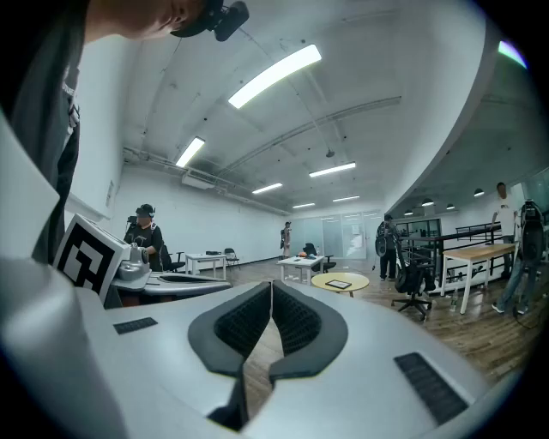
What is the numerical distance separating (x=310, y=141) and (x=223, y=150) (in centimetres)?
238.1

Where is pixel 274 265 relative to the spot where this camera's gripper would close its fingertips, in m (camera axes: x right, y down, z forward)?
(0.077, 2.063, 5.344)

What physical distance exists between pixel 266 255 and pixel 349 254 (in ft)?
14.004

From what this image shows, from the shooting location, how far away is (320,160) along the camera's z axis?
4.062m

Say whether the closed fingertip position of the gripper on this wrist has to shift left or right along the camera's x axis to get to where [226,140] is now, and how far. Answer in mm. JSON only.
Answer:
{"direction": "left", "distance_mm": 1115}

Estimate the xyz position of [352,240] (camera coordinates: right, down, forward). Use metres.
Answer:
(4.016, 1.195, 5.897)

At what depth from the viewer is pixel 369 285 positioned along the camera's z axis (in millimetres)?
2437

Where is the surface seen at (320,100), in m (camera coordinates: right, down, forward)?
(0.869, -2.107, 1.806)

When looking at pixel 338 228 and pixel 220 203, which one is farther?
pixel 338 228

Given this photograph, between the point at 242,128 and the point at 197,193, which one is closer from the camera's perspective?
the point at 242,128

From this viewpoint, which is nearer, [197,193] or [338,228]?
[197,193]

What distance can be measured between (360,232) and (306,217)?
307.8 cm

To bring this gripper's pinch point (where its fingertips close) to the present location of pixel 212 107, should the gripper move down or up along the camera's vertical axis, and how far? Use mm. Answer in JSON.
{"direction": "up", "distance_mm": 2057}

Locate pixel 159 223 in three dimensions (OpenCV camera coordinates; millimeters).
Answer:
(-3291, 191, 3104)

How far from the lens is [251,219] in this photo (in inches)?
240.41

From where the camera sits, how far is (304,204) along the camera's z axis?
697.4 cm

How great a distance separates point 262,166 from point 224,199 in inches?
79.43

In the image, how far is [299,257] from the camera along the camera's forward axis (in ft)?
8.619

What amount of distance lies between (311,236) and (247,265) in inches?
154.34

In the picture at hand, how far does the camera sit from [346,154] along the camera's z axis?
360.5cm

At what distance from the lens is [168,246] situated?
3.235 meters

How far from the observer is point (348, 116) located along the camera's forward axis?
193.9cm

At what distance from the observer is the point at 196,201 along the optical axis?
411.7 cm

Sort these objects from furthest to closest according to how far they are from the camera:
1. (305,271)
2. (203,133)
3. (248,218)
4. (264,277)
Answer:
(248,218), (305,271), (264,277), (203,133)

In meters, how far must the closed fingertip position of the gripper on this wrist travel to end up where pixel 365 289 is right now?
3.343

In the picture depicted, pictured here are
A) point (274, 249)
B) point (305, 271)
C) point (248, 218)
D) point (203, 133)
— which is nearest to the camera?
point (203, 133)

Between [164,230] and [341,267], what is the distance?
617.8 cm
